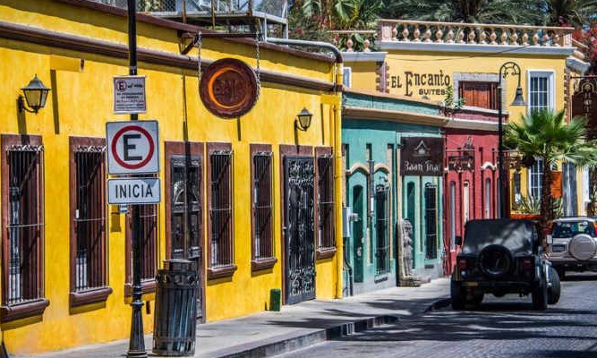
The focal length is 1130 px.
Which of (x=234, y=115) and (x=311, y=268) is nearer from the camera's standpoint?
(x=234, y=115)

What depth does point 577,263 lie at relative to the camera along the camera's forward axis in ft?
98.6

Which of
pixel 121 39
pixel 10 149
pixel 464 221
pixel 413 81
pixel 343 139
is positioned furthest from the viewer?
pixel 413 81

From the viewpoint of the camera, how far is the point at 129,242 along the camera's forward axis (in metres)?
16.6

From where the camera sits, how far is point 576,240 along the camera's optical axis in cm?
2966

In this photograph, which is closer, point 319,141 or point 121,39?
point 121,39

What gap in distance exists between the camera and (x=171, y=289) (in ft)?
46.1

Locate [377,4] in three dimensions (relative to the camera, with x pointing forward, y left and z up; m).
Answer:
(47.19, -3.29, 7.30)

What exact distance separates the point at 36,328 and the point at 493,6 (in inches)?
1463

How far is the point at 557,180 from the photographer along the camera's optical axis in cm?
4529

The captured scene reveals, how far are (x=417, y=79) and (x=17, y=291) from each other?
2953cm

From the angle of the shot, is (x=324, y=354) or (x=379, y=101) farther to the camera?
(x=379, y=101)

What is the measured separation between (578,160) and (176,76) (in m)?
19.9

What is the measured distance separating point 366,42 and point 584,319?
72.0 feet

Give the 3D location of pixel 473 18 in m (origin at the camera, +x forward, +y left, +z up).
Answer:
(48.39, -7.46, 6.87)

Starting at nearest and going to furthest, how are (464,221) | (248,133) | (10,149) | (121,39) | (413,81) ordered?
(10,149), (121,39), (248,133), (464,221), (413,81)

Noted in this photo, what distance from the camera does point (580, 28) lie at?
2040 inches

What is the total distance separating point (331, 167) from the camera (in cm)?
2430

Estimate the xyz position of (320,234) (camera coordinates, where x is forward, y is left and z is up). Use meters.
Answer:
(24.08, -0.48, -1.17)

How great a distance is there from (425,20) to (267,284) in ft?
98.5

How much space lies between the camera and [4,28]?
13.8 metres

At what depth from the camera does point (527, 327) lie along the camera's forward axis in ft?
61.5

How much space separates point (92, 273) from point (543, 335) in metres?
6.89
